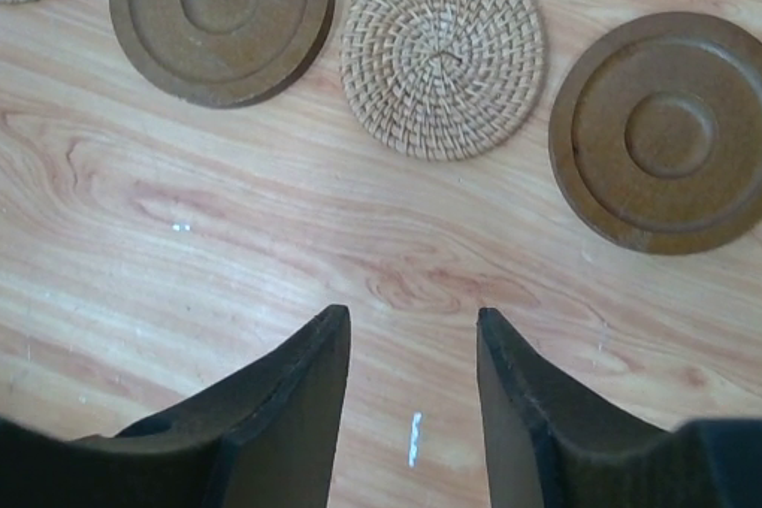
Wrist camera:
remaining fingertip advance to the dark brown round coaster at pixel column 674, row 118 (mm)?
133
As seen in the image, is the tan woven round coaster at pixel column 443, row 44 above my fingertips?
Yep
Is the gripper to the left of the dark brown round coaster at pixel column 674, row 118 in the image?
Yep
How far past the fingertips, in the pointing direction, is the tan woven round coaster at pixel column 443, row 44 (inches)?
6.6
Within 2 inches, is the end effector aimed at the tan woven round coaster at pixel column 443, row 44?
Yep
